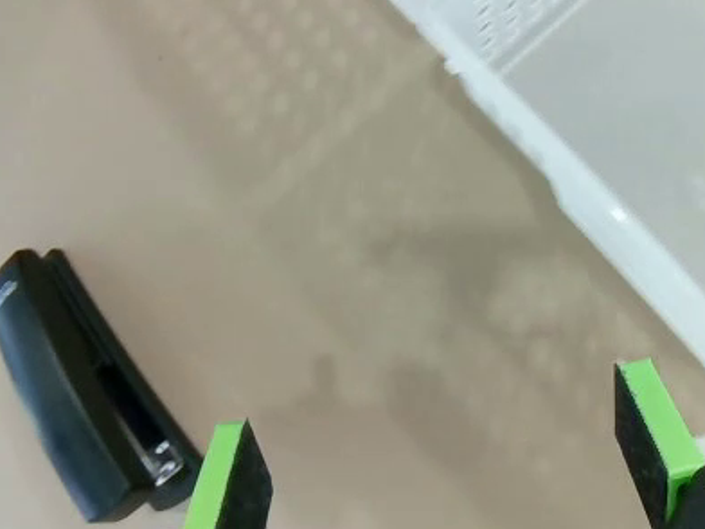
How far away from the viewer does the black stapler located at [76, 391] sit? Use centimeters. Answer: around 22.3 centimeters
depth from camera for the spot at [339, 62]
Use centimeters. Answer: around 25.7 centimeters
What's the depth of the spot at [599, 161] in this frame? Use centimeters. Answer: around 23.3 centimeters
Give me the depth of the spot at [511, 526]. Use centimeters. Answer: around 23.6 centimeters
